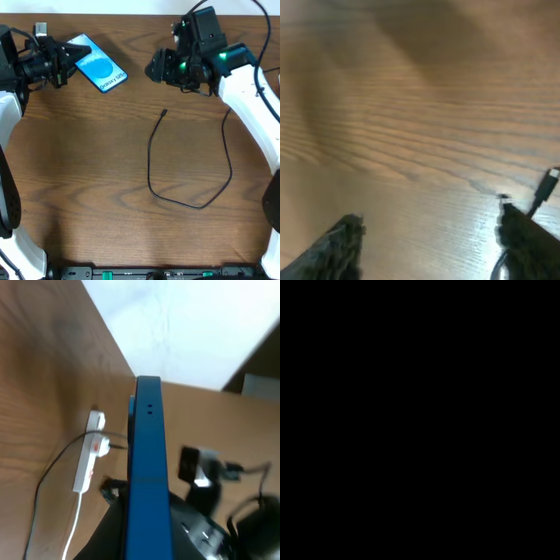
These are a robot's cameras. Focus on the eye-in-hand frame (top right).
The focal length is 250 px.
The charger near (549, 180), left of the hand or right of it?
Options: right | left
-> right
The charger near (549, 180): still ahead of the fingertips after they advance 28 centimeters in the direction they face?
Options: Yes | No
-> No
